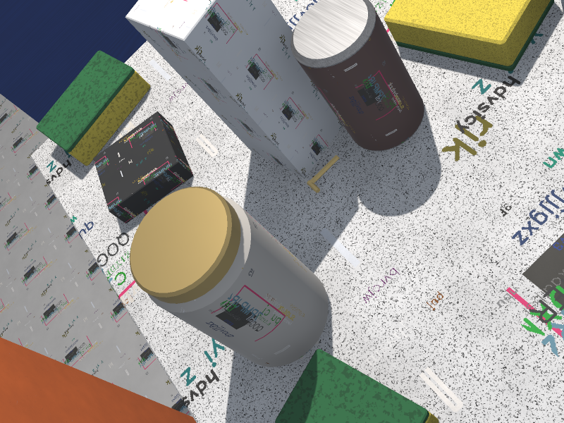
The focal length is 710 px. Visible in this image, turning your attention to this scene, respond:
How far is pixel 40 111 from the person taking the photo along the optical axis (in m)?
1.078

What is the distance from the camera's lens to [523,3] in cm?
54.4

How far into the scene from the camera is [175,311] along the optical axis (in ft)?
1.460

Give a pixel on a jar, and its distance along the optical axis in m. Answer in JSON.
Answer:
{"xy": [228, 277], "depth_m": 0.435}

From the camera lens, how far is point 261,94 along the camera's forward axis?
536 mm

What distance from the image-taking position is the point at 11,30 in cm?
98.5

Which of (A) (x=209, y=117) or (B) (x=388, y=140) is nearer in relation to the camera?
(B) (x=388, y=140)

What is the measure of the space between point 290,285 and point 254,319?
35 millimetres

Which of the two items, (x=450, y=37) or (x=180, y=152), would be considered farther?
(x=180, y=152)

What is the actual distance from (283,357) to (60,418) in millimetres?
509

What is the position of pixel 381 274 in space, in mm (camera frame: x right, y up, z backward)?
(75, -48, -536)

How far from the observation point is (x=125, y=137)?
0.706 m

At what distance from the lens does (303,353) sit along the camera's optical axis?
525 millimetres

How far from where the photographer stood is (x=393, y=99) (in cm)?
53.8

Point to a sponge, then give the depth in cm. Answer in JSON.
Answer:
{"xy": [94, 106], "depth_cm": 74.1}

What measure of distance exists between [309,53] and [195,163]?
21.8 cm

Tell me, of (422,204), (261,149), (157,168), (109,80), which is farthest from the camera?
(109,80)

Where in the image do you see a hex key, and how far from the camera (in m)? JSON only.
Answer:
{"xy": [321, 173], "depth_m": 0.602}

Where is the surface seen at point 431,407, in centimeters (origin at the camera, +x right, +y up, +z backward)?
(9.9, -13.0, -47.3)

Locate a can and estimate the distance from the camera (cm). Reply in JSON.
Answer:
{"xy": [358, 72], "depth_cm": 50.3}

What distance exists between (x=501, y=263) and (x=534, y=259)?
2.2 cm
